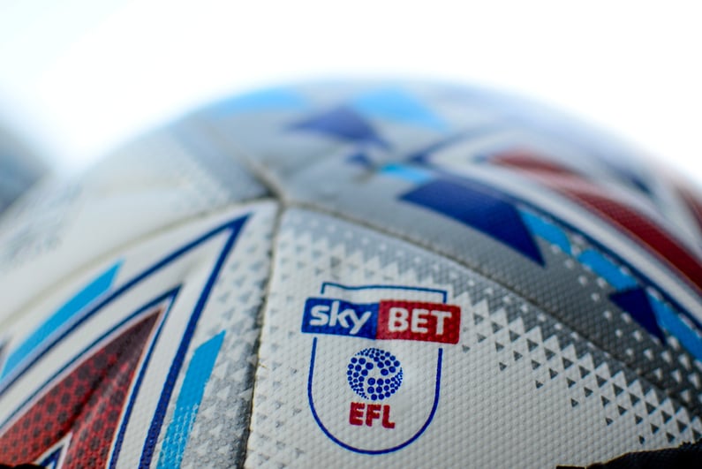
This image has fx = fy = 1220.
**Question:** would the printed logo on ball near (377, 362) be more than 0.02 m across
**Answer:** Yes

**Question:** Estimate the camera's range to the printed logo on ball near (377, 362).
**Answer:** 0.289 m or so.

